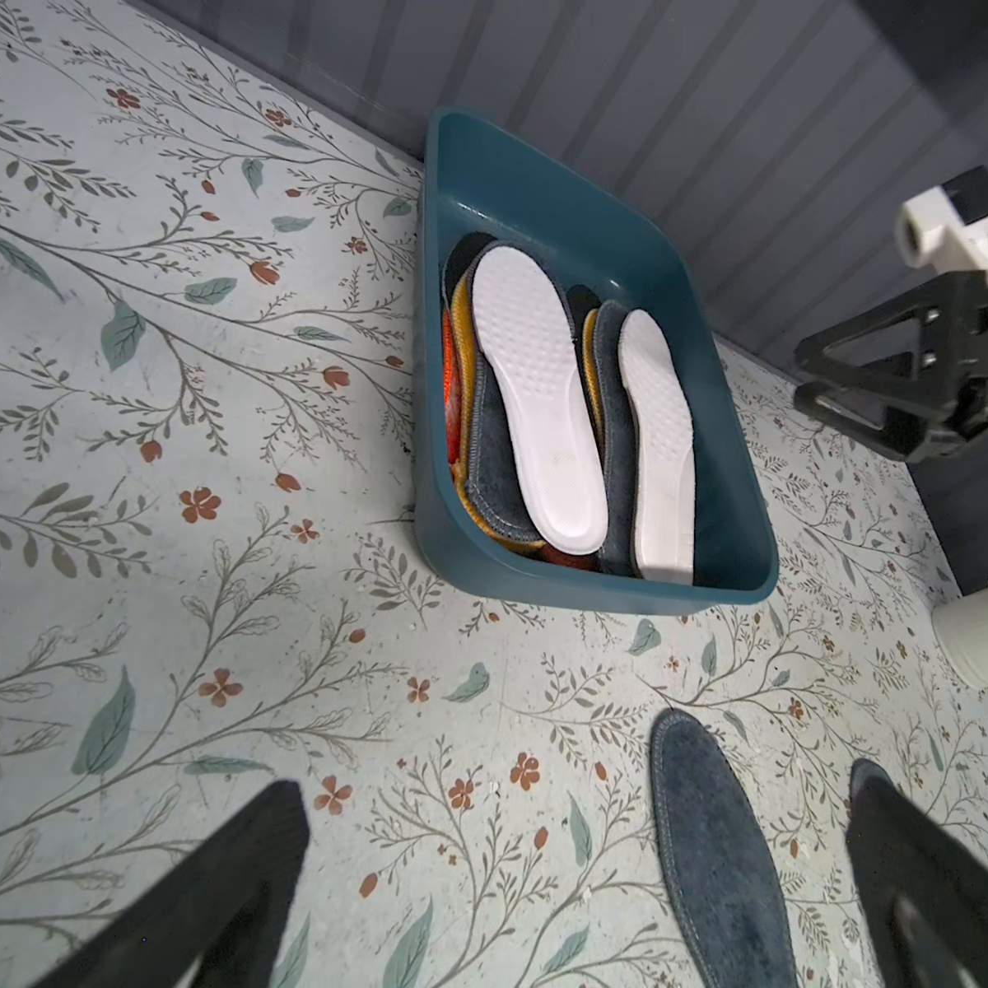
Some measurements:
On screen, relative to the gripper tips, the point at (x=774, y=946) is lower.
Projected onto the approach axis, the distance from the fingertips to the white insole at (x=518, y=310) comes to 12.4 inches.
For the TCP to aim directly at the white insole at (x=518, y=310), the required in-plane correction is 1.5 inches to the left and 0.9 inches up.
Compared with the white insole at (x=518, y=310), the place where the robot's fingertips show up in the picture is lower.
